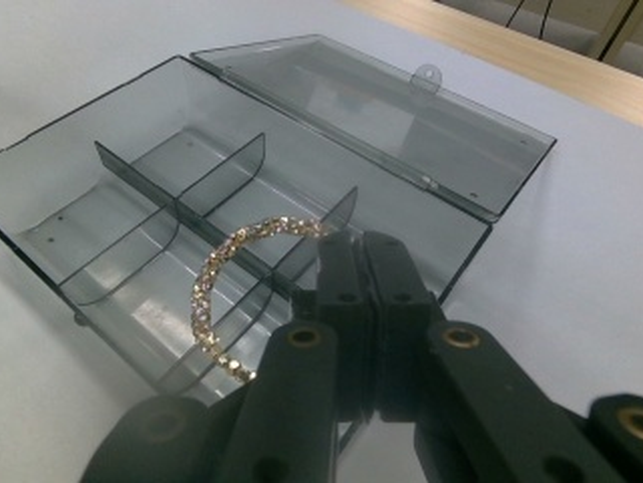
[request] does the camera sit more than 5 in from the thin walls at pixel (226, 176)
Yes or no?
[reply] yes
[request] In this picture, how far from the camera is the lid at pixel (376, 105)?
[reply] 280 mm
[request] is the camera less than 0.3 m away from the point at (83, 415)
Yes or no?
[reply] yes
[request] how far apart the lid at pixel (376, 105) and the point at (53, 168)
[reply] 186 mm
